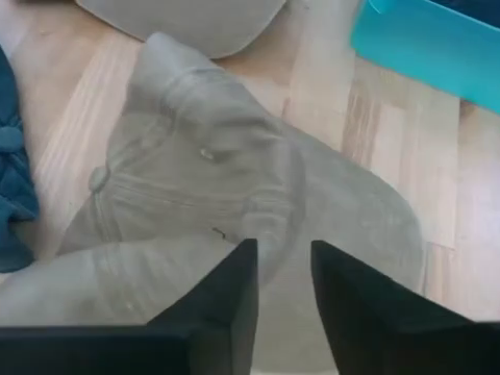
1. Along the viewing direction, how far away is the hat at (216, 25)? A rough figure will do.
23 centimeters
2. So if I just push forward from here, do I pass within 4 centimeters of the hat at (216, 25)? Reply YES or NO.
NO
